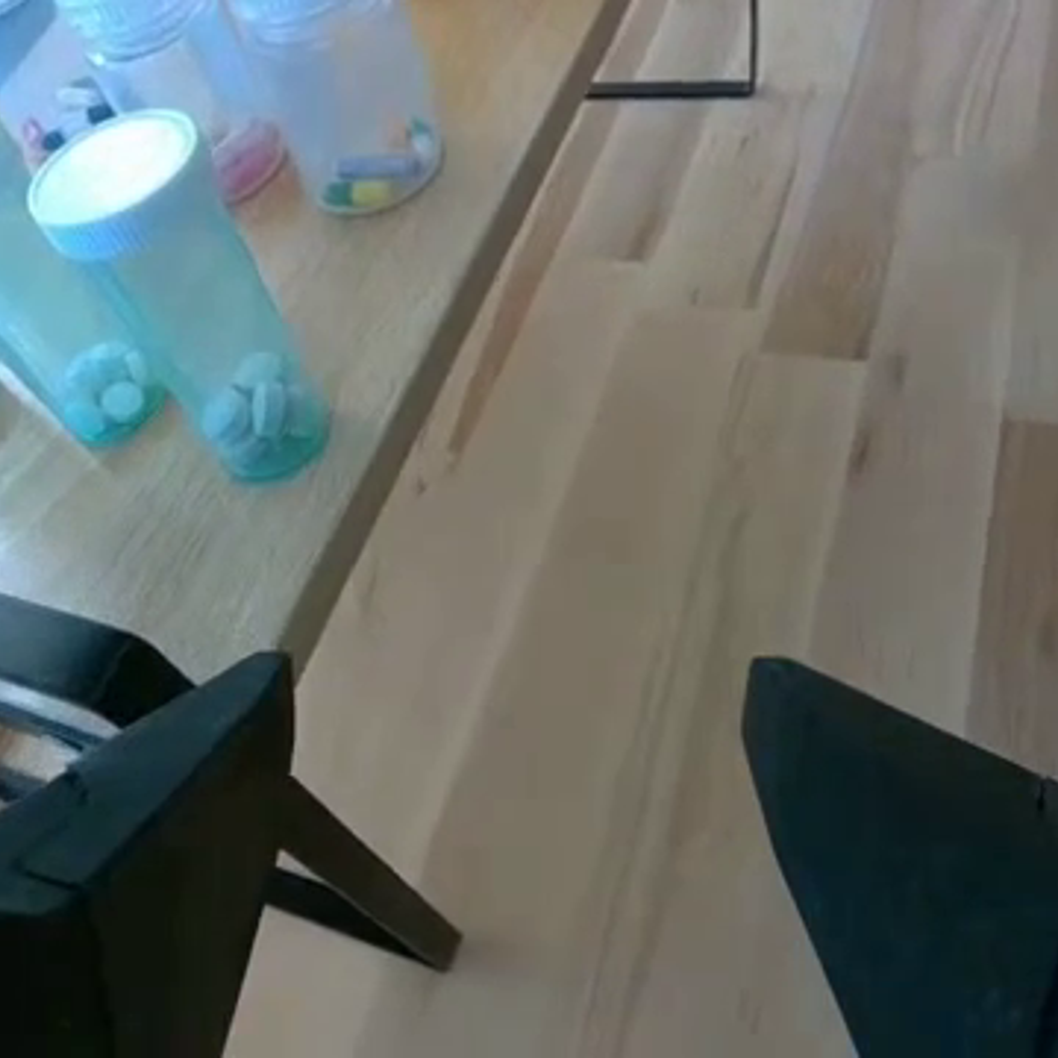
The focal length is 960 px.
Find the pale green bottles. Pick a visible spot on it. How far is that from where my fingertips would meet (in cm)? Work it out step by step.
Where the fingertips would meet: at (542, 703), depth ≈ 11.0 cm
Pale green bottles: at (110, 265), depth ≈ 13.4 cm
Ahead = object depth − fingertip depth = 13.4 − 11.0 = 2.4 cm
Right of the fingertips ≈ -5.9 cm
Down from the fingertips ≈ -5.7 cm
Distance = √(ahead² + right² + down²) = √(2.4² + (-5.9)² + (-5.7)²) = 8.5 cm
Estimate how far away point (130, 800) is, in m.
0.070
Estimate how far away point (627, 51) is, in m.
0.490
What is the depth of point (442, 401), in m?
0.383
